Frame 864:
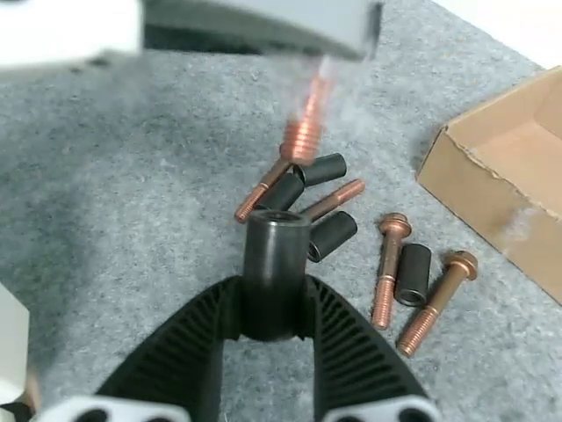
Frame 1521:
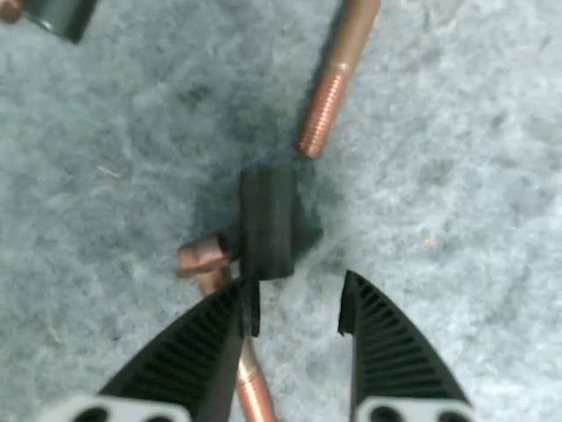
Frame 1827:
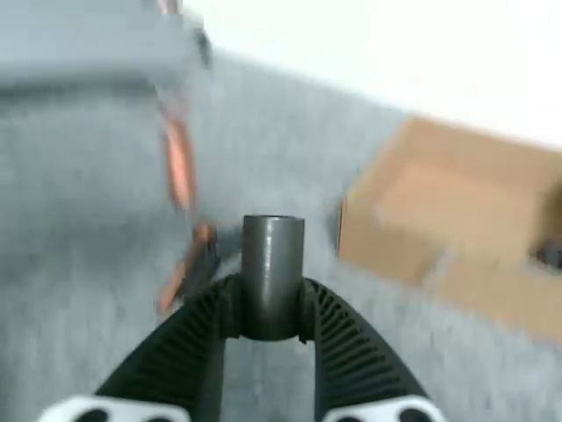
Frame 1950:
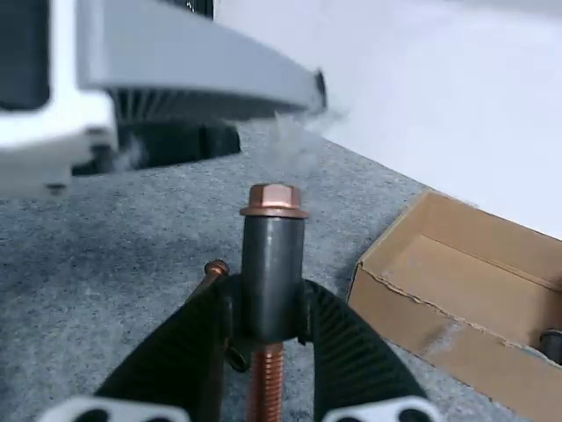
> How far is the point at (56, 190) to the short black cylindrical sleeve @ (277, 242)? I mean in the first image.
8.3 inches.
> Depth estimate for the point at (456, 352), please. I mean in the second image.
5.4 inches.
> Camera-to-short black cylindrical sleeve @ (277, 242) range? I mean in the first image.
4.2 inches.
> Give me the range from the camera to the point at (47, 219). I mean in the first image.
9.5 inches.
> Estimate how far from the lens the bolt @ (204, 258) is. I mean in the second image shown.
5.0 inches.
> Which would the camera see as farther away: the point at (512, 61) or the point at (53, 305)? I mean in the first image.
The point at (512, 61).
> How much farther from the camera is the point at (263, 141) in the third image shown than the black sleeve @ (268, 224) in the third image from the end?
12.0 inches.
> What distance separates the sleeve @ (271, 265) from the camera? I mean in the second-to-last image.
4.2 inches.
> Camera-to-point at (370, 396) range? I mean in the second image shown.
3.2 inches.
